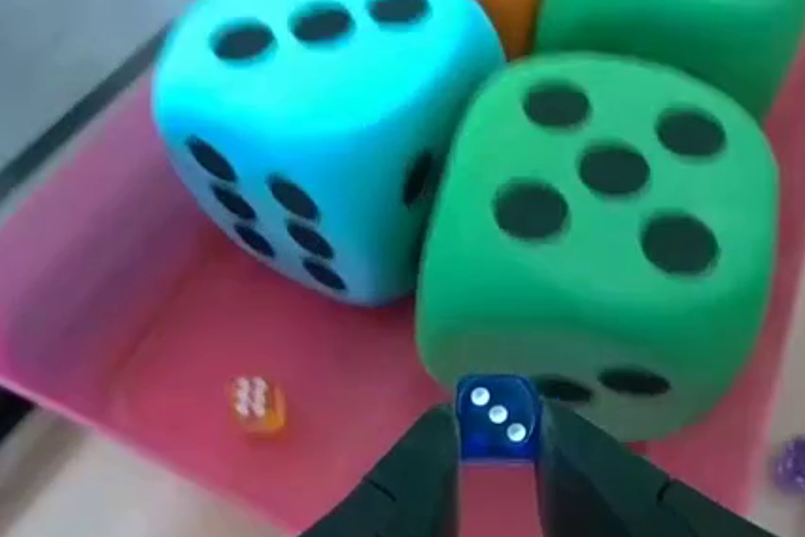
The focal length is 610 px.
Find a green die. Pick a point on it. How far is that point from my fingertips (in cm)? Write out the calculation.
Where the fingertips would meet: pixel (500, 425), depth ≈ 11.0 cm
Green die: pixel (599, 254), depth ≈ 13.0 cm
Ahead = object depth - fingertip depth = 13.0 - 11.0 = 2.0 cm
Right of the fingertips ≈ 2.3 cm
Down from the fingertips ≈ -3.3 cm
Straight-line distance = √(ahead² + right² + down²) = √(2.0² + 2.3² + (-3.3)²) = 4.5 cm
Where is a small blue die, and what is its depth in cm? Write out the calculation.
Pixel: (499, 409)
Edges: (498, 375), (498, 458)
Span in pixels = 458 - 375 = 83 px
Physical span ≈ 1.4 cm
Depth = focal length × physical span / span in pixels = 610 × 1.4 / 83 = 10.3 cm
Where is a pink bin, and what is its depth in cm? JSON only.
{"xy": [108, 311], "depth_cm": 20.3}
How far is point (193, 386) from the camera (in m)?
0.201
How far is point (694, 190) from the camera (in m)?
0.137
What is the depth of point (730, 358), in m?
0.134
